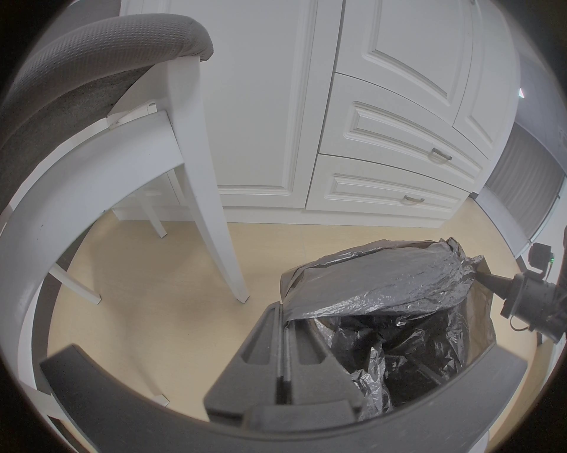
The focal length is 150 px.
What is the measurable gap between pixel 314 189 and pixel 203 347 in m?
0.49

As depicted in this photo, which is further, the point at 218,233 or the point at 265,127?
the point at 265,127

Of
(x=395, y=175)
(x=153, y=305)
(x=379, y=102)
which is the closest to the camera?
(x=379, y=102)

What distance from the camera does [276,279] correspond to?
0.40 m

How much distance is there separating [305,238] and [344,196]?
0.600 ft

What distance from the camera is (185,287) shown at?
356 mm

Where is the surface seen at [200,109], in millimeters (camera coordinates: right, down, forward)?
(-56, -80, 80)

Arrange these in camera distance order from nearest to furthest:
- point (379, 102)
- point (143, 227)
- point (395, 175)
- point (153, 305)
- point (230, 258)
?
point (230, 258) < point (379, 102) < point (153, 305) < point (395, 175) < point (143, 227)

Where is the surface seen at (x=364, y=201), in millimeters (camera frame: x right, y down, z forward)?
(266, -82, 457)

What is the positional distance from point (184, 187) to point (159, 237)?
0.50 meters

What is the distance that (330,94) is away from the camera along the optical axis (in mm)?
240

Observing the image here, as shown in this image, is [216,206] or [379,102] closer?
[216,206]

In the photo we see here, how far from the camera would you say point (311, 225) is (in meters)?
0.54

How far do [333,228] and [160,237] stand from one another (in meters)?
0.62

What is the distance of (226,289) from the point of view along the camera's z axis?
368mm

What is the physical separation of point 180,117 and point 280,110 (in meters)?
0.26

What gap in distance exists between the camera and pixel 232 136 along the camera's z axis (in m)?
0.30

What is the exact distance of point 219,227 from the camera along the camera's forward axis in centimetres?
15.7

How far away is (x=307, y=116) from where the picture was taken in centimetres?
27.6

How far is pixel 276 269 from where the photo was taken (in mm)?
421

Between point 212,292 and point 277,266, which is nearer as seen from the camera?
point 212,292

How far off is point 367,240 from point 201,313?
582 mm

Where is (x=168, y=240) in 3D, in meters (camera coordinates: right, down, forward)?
(-0.390, 0.047, 0.446)
